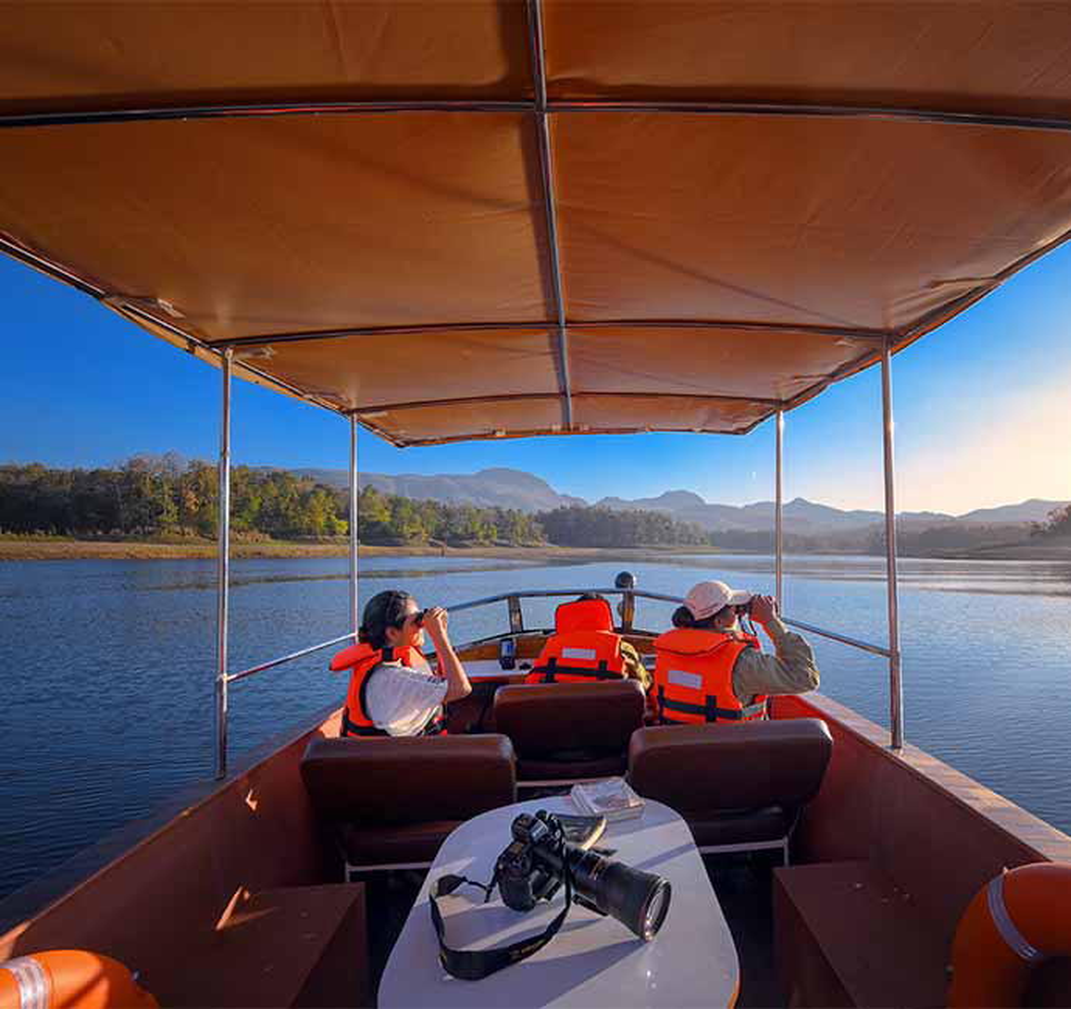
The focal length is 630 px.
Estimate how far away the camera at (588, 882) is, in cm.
115.7
